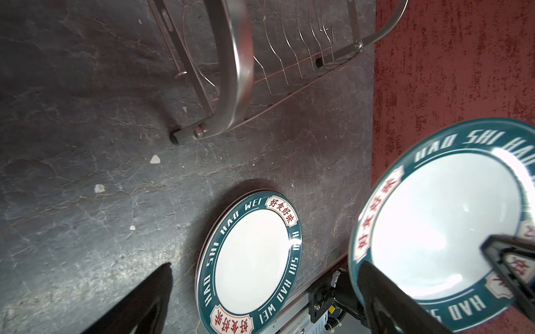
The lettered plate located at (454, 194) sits 177 millimeters from the gripper's fingertips.
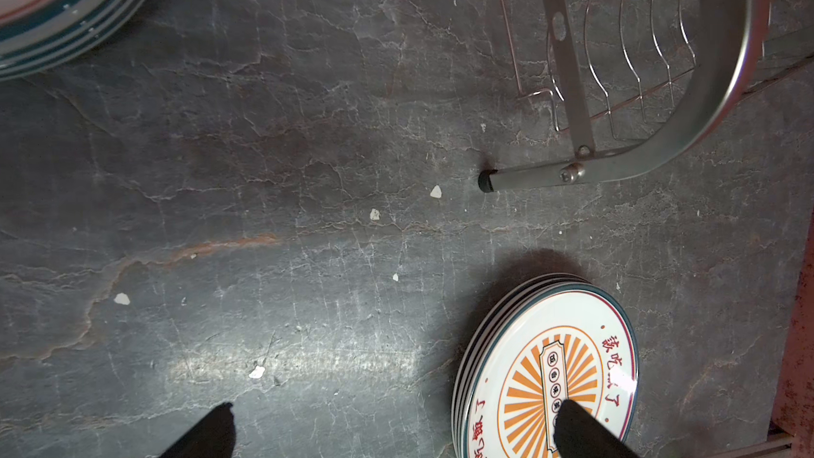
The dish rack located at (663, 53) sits 396 millimeters from the gripper's fingertips.
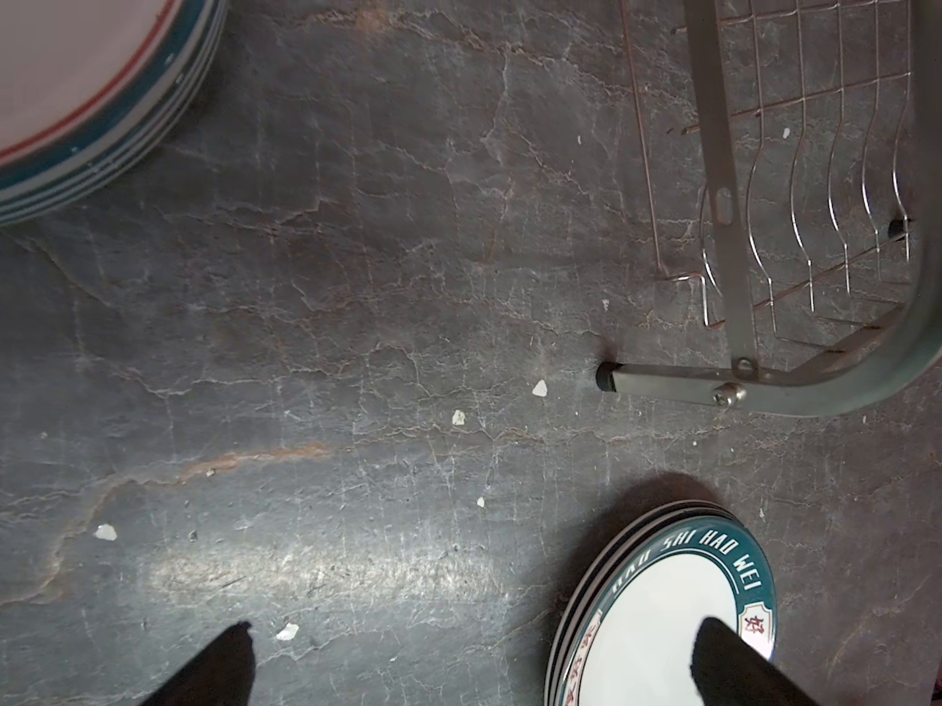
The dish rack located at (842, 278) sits 395 millimeters from the gripper's fingertips.
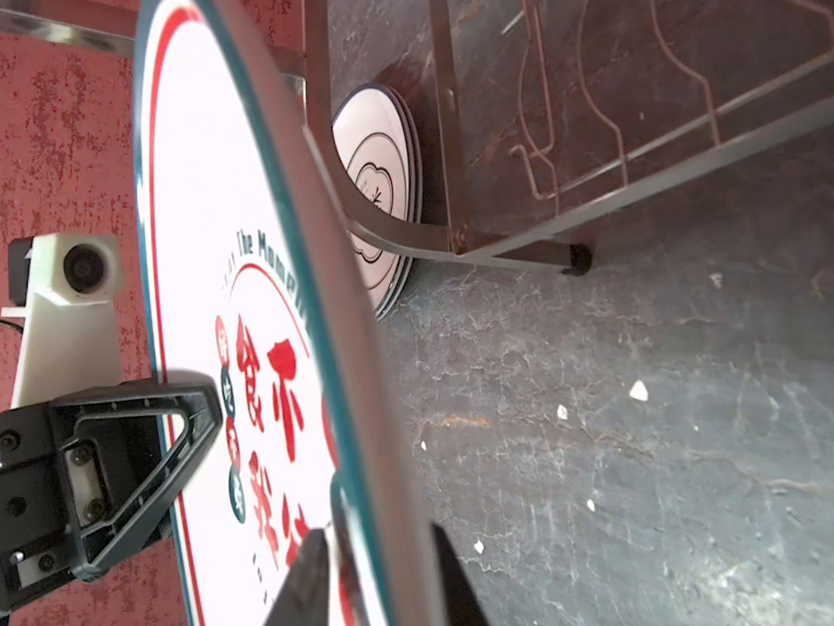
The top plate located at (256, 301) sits 66 millimeters from the gripper's fingertips.
